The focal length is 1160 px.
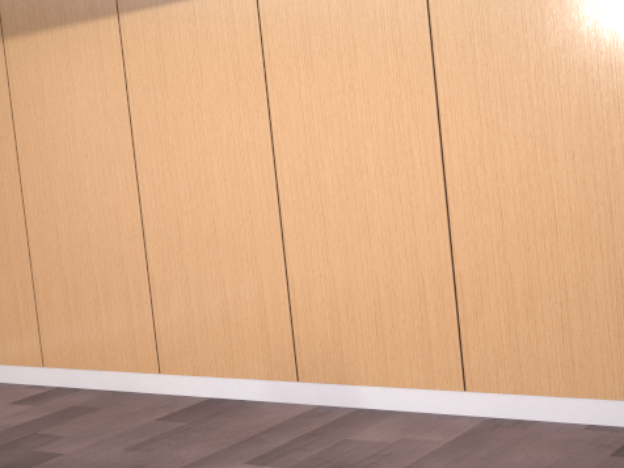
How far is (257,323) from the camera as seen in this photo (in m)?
6.79

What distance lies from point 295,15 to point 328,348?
6.07 ft

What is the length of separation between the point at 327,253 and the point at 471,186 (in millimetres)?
990

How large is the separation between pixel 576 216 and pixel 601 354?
2.20ft

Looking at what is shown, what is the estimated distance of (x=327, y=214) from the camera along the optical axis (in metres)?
6.39

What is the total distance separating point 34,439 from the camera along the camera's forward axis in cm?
653

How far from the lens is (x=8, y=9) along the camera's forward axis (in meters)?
7.68

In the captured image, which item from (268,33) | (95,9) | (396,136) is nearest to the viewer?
(396,136)

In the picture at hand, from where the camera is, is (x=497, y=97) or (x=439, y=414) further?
(x=439, y=414)

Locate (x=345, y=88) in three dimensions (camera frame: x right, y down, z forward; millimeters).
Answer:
(179, -779, 6203)

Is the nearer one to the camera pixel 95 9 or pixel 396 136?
pixel 396 136

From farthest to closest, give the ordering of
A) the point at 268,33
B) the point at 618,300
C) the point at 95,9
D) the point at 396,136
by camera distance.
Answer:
the point at 95,9
the point at 268,33
the point at 396,136
the point at 618,300

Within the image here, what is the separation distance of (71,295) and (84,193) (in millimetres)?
709

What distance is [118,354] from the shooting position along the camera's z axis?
7511 millimetres

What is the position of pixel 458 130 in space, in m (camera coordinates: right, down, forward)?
(0.74, -0.52, 5.84)

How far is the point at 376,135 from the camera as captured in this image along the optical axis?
20.1ft

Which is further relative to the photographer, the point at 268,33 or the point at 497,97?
the point at 268,33

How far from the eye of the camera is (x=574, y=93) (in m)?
5.45

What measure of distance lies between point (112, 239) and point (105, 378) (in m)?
0.94

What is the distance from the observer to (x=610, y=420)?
558 cm

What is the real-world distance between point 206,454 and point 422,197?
1705 mm

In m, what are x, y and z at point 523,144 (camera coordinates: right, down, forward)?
(1.03, -0.43, 5.64)

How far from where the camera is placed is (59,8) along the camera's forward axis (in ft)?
24.3
